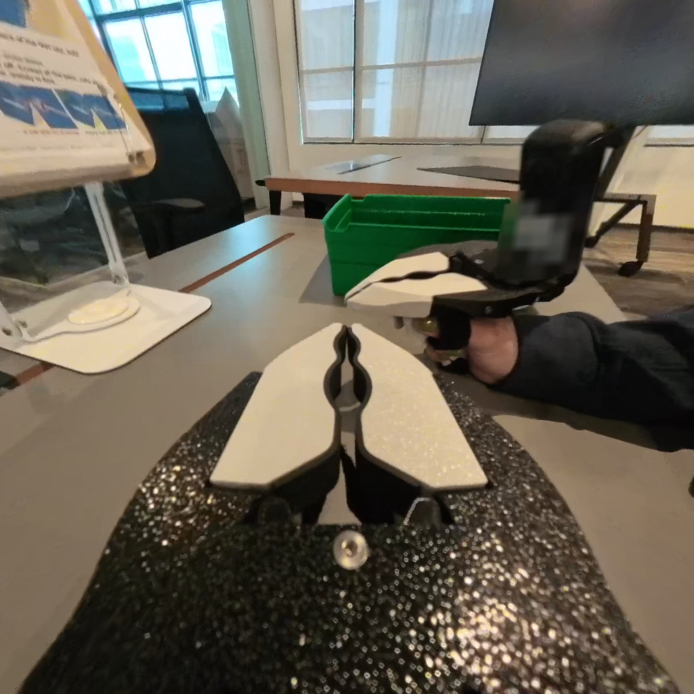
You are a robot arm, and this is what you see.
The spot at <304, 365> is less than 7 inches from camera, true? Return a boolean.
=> True
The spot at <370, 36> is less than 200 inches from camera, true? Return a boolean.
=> True
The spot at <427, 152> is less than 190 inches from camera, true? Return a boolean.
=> True
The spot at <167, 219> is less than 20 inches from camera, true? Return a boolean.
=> False
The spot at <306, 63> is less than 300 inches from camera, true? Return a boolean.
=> True
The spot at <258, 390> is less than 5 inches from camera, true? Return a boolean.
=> True
